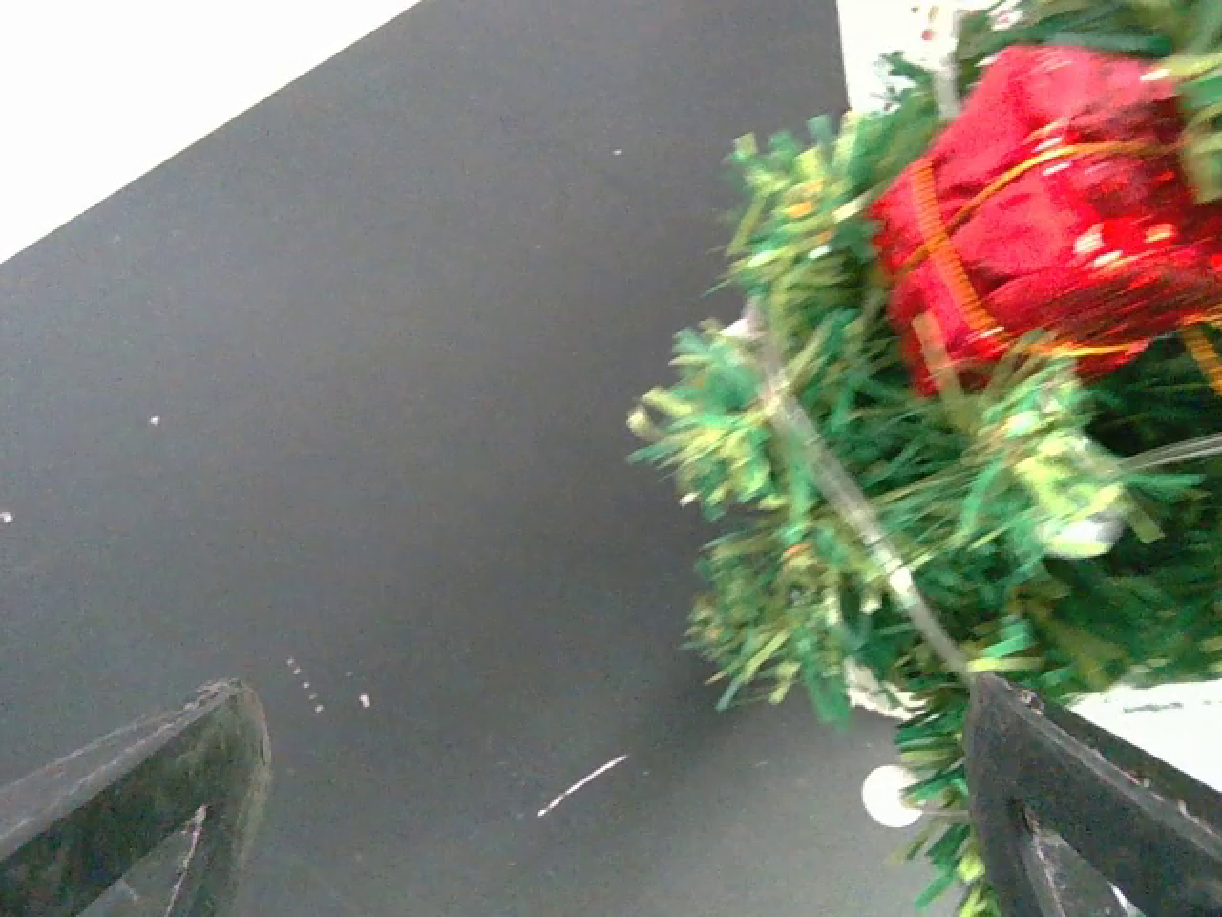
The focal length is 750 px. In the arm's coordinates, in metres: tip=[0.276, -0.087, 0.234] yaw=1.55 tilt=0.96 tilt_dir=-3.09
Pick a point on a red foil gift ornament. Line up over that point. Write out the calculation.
Red foil gift ornament: pixel (1045, 218)
Going straight down, the gripper lands at: (674, 828)
Error right in the picture: about 0.056 m
Error up in the picture: about 0.056 m
Picture right, in the arm's axes = (cos(yaw), sin(yaw)) = (cos(1.55), sin(1.55)) = (0.021, 1.000)
Picture up, in the arm's axes = (-sin(yaw), cos(yaw)) = (-1.000, 0.021)
Move = error right * picture right + error up * picture up = 0.056 * (0.021, 1.000) + 0.056 * (-1.000, 0.021) = (-0.055, 0.057) m
New position = tip + move = (0.276, -0.087) + (-0.055, 0.057) = (0.221, -0.030) m
Distance to move = sqrt((-0.055)^2 + 0.057^2) = 0.079 m
Lined up already (within 0.02 m)? 0.079 >= 0.02, so no
